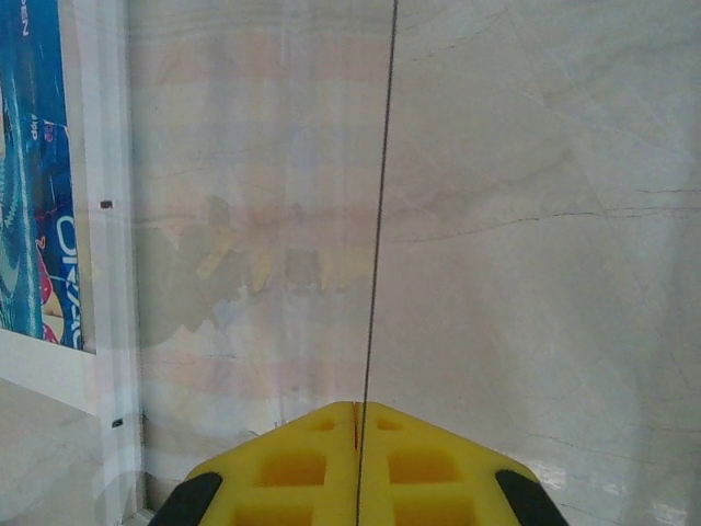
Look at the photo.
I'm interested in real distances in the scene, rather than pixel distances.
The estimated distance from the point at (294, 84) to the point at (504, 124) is 10.3 cm.
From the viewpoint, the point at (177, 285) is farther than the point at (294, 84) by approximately 6.0 cm.
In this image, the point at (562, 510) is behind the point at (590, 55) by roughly 2.3 cm.
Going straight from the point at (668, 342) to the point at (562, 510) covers 8.0 cm.
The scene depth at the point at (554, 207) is 16.1 cm.
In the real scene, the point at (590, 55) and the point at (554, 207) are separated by 5.4 cm, point to point.
